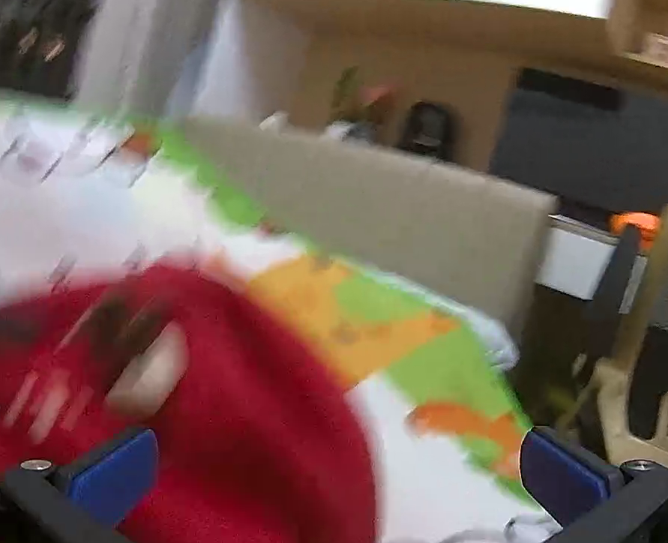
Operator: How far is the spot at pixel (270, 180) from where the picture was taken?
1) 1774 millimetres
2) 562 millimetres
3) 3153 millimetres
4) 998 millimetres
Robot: 1
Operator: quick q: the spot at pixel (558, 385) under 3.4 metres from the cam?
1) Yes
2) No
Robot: 1
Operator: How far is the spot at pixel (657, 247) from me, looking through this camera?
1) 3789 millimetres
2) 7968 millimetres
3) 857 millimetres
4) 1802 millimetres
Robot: 3
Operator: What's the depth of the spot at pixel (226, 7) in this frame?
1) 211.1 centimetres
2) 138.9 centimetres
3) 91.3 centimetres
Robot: 1
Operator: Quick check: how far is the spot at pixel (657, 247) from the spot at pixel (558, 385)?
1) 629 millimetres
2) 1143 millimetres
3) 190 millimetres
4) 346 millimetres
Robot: 1
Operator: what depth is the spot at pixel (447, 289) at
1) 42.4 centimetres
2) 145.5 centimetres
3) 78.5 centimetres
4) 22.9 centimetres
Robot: 2
